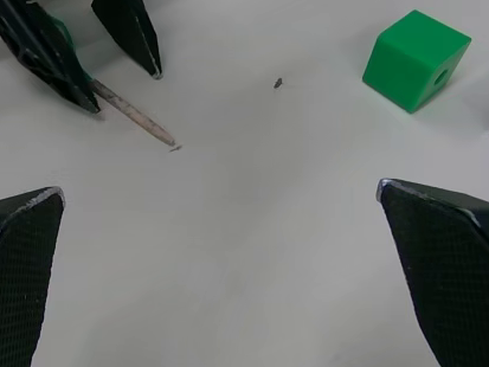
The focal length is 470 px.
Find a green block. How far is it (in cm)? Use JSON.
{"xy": [414, 60], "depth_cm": 19.1}
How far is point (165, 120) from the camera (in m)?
0.210
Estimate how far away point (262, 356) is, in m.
0.144
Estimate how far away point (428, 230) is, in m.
0.083
